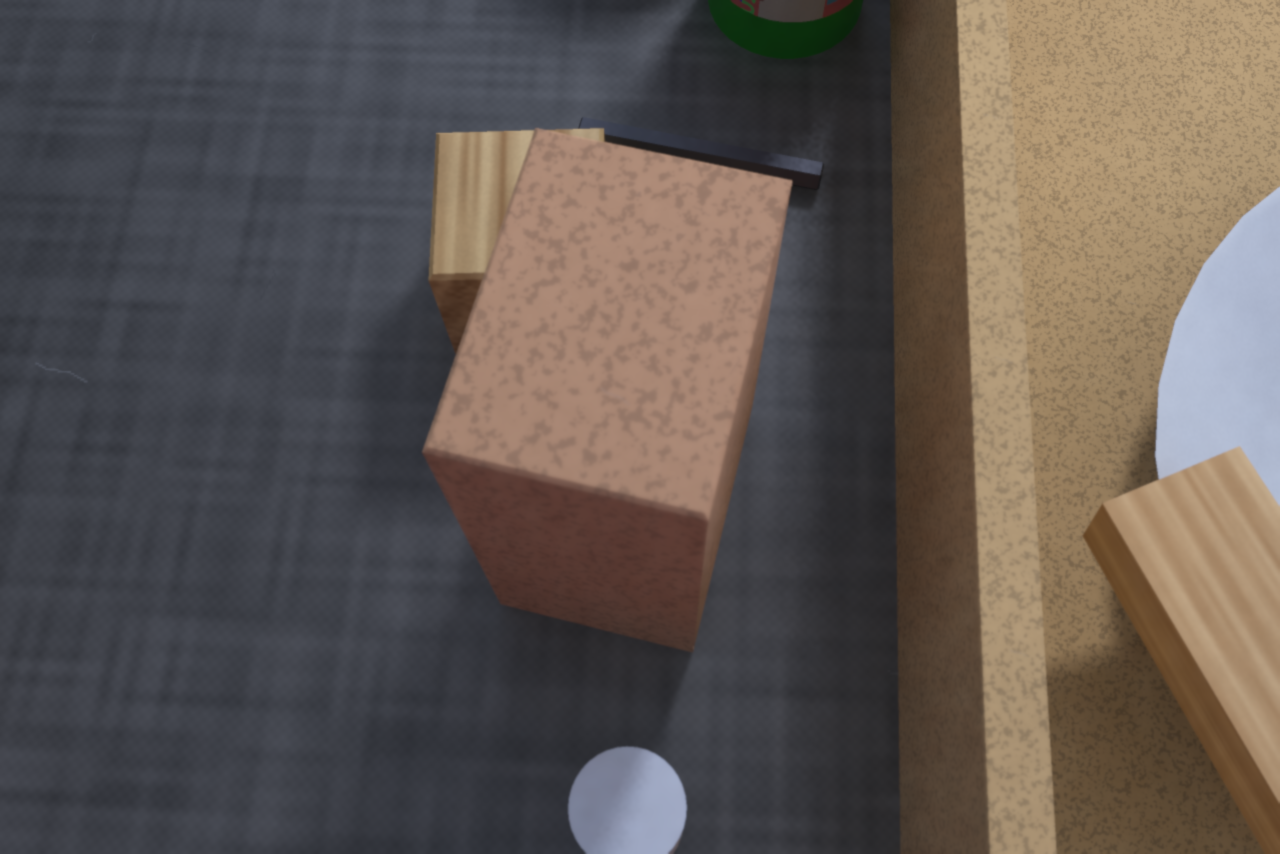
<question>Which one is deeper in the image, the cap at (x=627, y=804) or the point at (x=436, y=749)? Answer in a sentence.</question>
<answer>The more distant is the point at (x=436, y=749).</answer>
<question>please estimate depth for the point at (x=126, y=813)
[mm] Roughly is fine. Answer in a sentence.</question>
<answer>The point at (x=126, y=813) sits about 262 mm away.</answer>
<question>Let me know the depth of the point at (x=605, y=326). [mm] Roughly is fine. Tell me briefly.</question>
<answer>194 mm, roughly.</answer>
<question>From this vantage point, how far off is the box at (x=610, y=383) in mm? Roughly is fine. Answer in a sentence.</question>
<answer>Its depth is about 190 mm.</answer>
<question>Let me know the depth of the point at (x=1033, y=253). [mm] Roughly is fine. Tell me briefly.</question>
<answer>About 307 mm from the camera.</answer>
